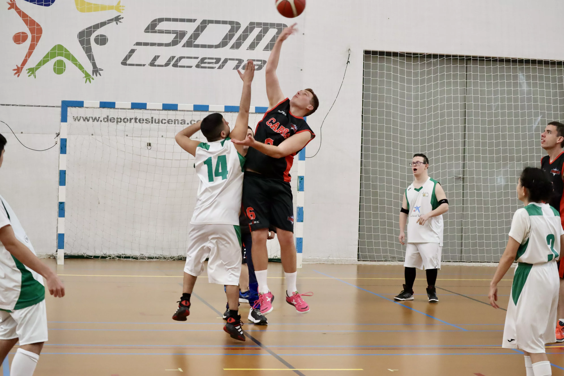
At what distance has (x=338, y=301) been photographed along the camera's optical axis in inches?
476

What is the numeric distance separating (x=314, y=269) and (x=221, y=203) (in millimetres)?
9853

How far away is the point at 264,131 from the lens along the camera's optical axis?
8984 millimetres

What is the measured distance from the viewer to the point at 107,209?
1870 centimetres

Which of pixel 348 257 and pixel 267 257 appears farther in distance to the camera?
pixel 348 257

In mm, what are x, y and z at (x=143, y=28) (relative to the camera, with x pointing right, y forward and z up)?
(-2477, 18812, 2860)

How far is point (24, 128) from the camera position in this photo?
18.2 meters

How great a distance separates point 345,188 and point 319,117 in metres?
1.41

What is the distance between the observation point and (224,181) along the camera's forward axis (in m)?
8.09

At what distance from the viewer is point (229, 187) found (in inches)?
322

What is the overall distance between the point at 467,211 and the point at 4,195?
29.2ft

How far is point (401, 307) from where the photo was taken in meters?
11.7

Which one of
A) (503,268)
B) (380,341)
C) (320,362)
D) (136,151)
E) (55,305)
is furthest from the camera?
(136,151)

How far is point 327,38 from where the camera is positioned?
19.7 m

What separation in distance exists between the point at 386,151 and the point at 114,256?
5627 mm

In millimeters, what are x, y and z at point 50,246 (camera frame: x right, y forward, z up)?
(-4038, 18344, -1028)

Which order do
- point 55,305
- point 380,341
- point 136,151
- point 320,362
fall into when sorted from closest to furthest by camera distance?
1. point 320,362
2. point 380,341
3. point 55,305
4. point 136,151

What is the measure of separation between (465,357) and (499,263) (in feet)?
6.75

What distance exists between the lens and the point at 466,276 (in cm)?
1742

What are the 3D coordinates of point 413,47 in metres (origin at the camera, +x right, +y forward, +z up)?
(2.52, 20.20, 2.70)

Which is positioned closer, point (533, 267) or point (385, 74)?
point (533, 267)

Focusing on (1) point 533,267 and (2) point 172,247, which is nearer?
(1) point 533,267

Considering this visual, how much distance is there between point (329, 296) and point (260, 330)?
3.80 metres
